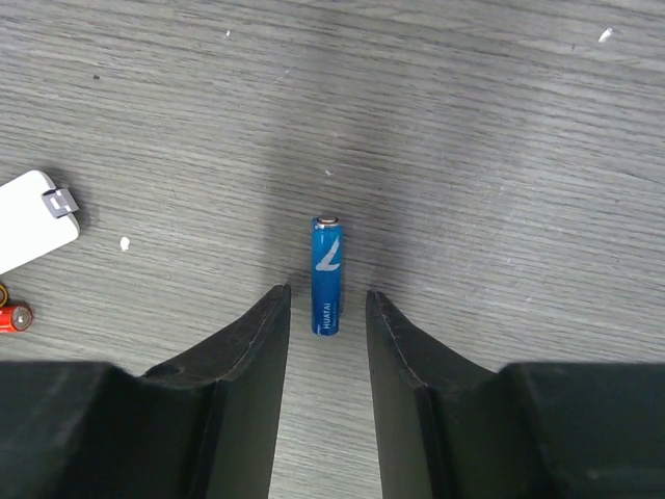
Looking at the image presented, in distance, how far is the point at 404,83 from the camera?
12.6 centimetres

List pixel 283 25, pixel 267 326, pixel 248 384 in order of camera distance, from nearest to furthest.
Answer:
pixel 248 384, pixel 267 326, pixel 283 25

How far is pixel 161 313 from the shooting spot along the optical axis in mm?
161

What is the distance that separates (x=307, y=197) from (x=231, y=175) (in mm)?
27

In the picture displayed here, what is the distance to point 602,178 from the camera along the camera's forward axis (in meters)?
0.130

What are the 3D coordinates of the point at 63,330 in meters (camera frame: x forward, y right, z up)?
(0.168, -0.112, -0.034)

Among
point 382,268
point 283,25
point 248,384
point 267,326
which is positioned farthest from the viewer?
point 382,268

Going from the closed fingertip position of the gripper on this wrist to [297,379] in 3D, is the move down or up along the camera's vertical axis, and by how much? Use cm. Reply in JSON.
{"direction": "down", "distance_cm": 3.5}

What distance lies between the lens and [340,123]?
13.2cm

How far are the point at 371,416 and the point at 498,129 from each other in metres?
0.120

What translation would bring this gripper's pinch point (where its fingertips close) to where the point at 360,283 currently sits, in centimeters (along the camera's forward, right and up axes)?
(0.0, 1.2, 0.5)

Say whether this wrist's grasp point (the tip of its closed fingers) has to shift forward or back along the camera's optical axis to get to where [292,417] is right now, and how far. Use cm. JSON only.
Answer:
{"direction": "forward", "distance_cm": 2.3}

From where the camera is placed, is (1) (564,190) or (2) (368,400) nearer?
(1) (564,190)

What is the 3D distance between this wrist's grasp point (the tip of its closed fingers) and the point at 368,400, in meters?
0.050

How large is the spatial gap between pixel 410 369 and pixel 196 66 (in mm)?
114

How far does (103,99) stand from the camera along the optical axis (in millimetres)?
136

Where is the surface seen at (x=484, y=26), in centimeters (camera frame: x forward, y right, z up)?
(11.9, 4.5, 6.6)

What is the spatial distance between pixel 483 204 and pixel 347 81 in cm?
6.0

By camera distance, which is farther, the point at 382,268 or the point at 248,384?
the point at 382,268

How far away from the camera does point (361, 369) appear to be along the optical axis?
6.37 inches

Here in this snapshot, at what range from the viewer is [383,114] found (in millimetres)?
130

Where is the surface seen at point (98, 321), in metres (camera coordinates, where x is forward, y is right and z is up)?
(0.165, -0.096, -0.030)

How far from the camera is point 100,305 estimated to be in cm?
16.2

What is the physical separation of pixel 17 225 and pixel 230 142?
3.40 inches

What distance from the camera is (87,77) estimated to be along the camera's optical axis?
134 mm

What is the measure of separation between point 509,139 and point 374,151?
0.141 feet

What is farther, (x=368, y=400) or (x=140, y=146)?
(x=368, y=400)
